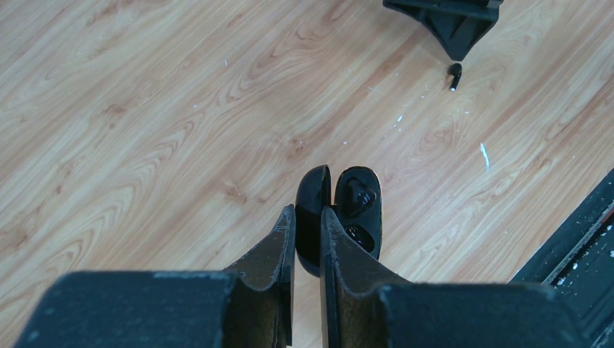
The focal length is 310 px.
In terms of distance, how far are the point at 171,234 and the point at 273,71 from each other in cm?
22.5

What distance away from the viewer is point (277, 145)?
0.367 m

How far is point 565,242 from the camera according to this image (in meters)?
0.346

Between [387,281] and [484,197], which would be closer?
[387,281]

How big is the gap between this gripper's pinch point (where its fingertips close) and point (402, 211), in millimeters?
230

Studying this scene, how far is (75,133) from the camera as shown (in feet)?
1.228

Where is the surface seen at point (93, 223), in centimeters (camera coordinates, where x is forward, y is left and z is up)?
(36.0, 25.4, -5.4)

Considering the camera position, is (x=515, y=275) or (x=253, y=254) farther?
(x=515, y=275)

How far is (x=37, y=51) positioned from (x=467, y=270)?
58.0cm

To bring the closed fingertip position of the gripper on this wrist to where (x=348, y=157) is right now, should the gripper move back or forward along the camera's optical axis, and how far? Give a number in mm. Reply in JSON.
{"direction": "forward", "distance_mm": 213}

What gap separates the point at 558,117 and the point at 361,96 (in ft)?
0.759

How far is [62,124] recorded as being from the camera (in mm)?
376

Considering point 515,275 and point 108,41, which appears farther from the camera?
point 108,41

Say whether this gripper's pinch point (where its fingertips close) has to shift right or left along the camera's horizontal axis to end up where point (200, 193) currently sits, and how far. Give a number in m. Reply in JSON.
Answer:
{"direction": "left", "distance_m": 0.128}

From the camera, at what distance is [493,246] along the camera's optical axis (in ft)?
1.135

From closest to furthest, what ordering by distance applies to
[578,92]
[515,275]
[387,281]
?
[387,281], [515,275], [578,92]

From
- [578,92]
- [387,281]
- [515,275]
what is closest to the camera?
[387,281]

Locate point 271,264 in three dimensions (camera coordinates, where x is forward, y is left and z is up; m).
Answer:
(0.083, 0.011, -0.023)

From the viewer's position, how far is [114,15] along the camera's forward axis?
392mm

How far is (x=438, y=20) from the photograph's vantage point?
298mm

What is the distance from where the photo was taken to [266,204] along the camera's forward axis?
0.359 meters

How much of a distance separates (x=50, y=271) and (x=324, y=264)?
1.310 feet

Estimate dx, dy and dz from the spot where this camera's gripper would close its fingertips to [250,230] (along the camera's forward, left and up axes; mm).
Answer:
(206, 69, -43)

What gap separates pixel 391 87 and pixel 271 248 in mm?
323

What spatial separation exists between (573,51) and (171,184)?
503 millimetres

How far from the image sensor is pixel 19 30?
39.2 cm

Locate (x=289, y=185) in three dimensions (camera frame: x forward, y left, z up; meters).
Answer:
(0.360, 0.026, -0.009)
